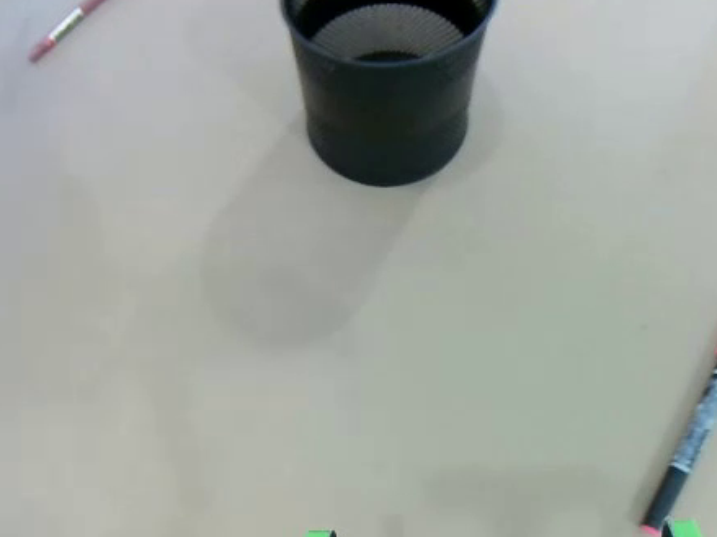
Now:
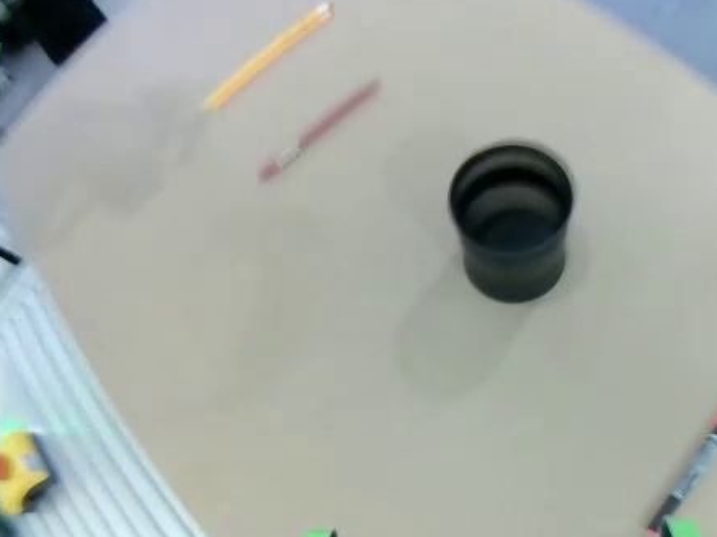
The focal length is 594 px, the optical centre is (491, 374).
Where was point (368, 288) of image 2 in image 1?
[162, 185]
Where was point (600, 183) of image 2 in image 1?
[512, 19]
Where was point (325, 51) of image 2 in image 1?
out of view
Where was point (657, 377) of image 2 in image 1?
[627, 288]
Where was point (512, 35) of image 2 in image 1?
out of view
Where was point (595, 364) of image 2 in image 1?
[531, 273]
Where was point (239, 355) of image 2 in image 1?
out of view
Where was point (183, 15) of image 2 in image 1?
out of view
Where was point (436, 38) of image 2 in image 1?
out of view
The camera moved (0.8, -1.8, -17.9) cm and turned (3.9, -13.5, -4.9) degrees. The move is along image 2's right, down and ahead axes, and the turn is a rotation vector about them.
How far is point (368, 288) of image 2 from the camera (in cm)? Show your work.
Same point in image 1: (162, 185)
Lens distortion: too large to triangulate
Depth by eye ≈ 47.3 cm
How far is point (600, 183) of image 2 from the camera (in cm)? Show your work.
Same point in image 1: (512, 19)
Lens distortion: too large to triangulate
Depth by eye ≈ 47.6 cm
